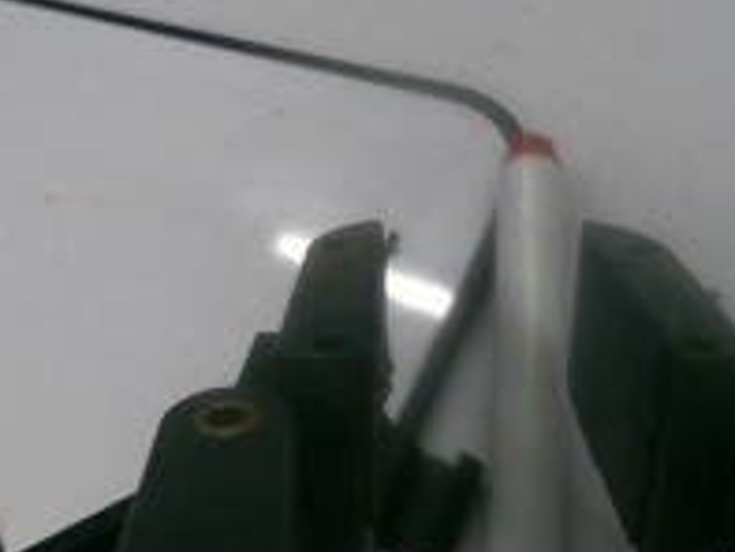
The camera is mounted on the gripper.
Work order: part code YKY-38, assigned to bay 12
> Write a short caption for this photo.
Gripper closing in on a red-tipped white tube
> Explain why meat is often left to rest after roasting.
Resting lets the juices settle back through the meat, so it stays moist when sliced.
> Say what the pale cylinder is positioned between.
the two dark gripper fingers
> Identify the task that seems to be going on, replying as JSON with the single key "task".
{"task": "grasping a white tube-shaped object"}
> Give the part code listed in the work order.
YKY-38
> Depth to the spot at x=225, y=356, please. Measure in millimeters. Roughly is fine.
138 mm.
